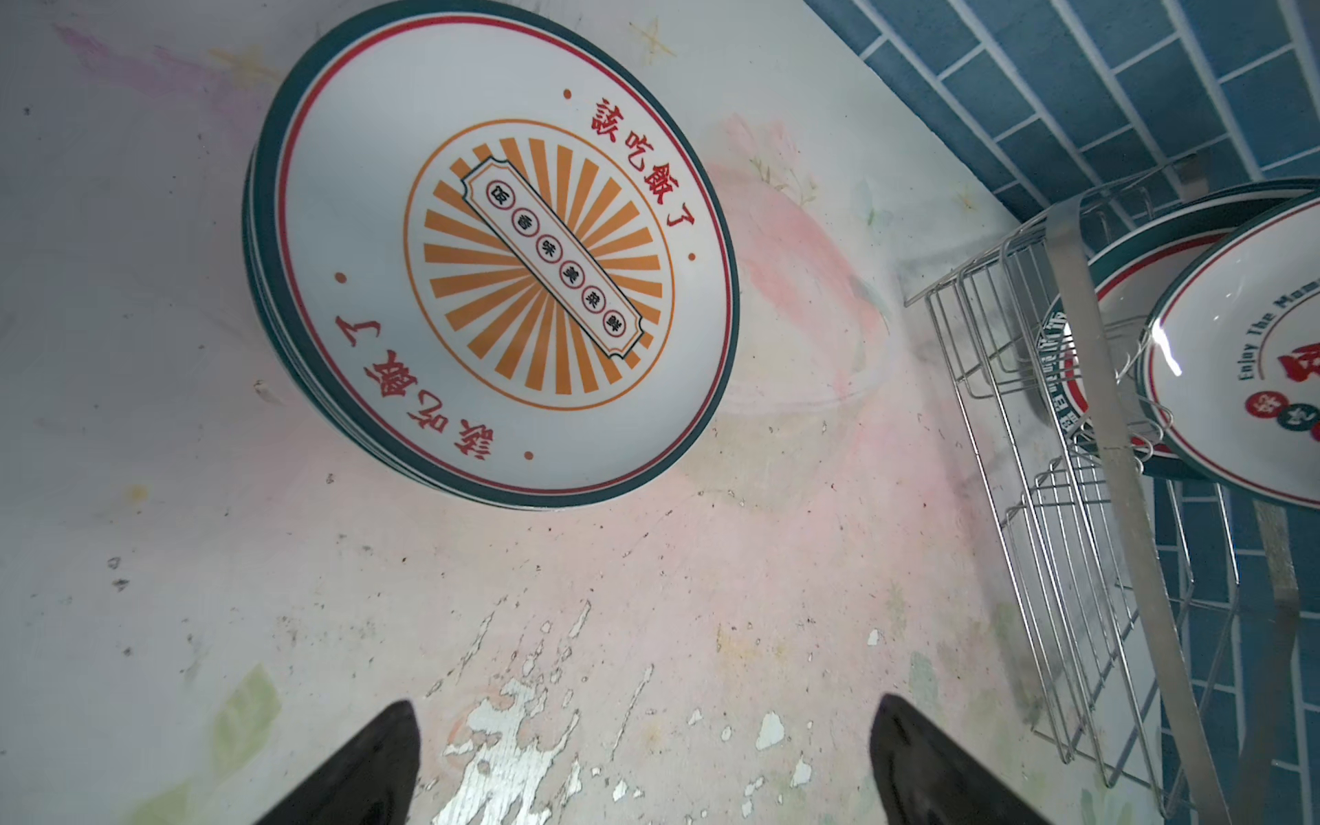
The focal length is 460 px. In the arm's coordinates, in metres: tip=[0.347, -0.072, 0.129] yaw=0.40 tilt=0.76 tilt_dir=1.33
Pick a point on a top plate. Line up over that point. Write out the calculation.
Top plate: pixel (497, 276)
Going straight down, the gripper lands at: (497, 612)
Error right in the image ≈ -0.012 m
Error up in the image ≈ 0.123 m
Image right, in the arm's axes = (cos(yaw), sin(yaw)) = (cos(0.40), sin(0.40)) = (0.921, 0.389)
Image up, in the arm's axes = (-sin(yaw), cos(yaw)) = (-0.389, 0.921)
Move = error right × image right + error up × image up = -0.012 × (0.921, 0.389) + 0.123 × (-0.389, 0.921) = (-0.059, 0.109) m
New position = tip + move = (0.347, -0.072) + (-0.059, 0.109) = (0.288, 0.037) m
Length of the move = √((-0.059)² + 0.109²) = 0.124 m
Lined up before the move (within 0.02 m)? 0.124 ≥ 0.02, so no
